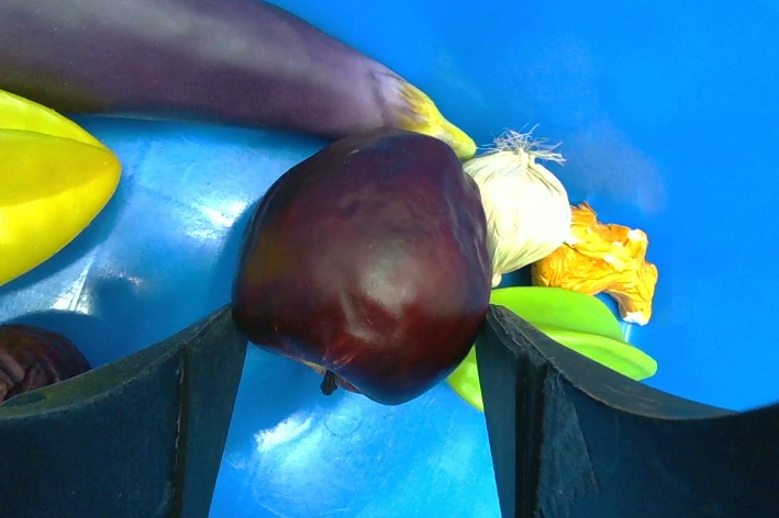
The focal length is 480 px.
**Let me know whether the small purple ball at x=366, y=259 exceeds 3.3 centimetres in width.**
Yes

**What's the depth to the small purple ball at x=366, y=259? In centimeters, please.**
Approx. 11 centimetres

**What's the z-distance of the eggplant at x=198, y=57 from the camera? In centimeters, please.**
Approx. 13 centimetres

